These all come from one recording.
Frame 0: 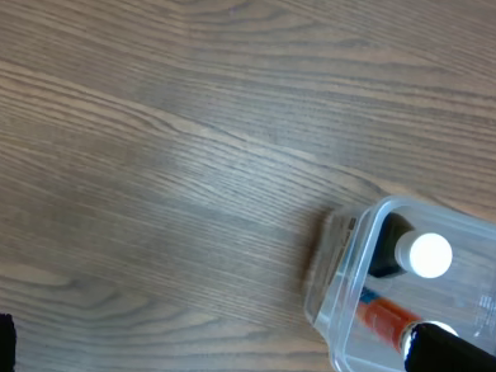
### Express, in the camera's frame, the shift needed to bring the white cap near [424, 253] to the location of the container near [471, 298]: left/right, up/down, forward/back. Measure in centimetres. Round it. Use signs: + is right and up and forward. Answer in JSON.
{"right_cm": 11, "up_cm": -6, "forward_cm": 13}

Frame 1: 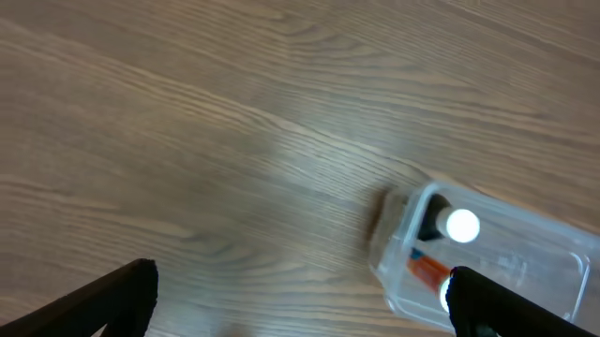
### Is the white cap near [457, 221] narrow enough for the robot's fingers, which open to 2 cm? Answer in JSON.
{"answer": false}

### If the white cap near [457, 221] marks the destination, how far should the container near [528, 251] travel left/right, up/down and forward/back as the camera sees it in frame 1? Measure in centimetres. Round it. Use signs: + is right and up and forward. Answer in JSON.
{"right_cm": -16, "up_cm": 6, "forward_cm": -13}

